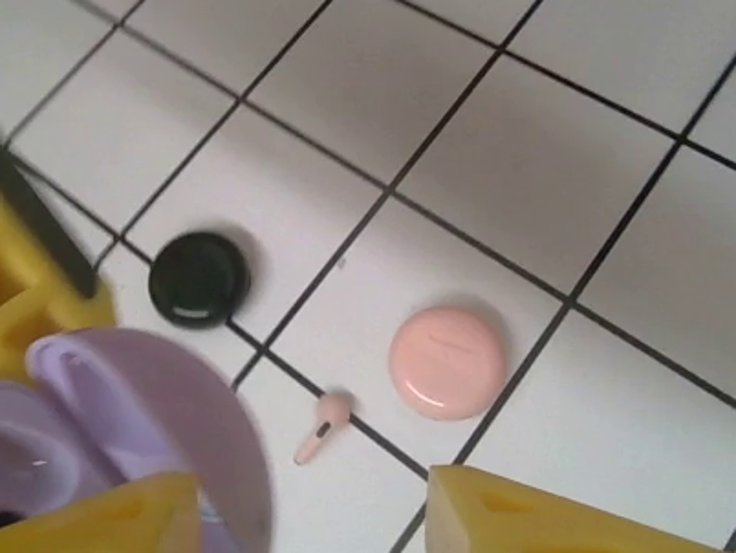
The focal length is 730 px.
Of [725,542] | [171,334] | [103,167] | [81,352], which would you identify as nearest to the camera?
[81,352]

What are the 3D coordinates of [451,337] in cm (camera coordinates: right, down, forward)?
(3.5, 2.6, 31.3)

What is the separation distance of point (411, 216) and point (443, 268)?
31 millimetres

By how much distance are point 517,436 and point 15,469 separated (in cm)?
25.1

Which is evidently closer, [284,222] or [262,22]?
[284,222]

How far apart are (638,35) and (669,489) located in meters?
0.223

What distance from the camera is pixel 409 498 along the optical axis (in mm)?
312

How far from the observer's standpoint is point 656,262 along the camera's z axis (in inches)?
13.33

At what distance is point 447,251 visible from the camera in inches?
13.71

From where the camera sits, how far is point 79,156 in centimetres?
38.4

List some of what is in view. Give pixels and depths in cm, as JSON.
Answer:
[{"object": "pink case", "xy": [447, 359], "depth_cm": 31.1}, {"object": "pink earbud", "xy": [324, 427], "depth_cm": 31.3}]

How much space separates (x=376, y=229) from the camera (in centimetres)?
35.5

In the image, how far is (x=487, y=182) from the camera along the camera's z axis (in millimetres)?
359

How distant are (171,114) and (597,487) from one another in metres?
0.279

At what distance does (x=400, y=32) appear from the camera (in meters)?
0.394

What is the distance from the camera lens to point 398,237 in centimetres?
35.3

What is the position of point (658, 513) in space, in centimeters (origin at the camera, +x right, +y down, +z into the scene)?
(11.4, 9.4, 30.4)

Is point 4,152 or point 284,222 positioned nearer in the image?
point 4,152
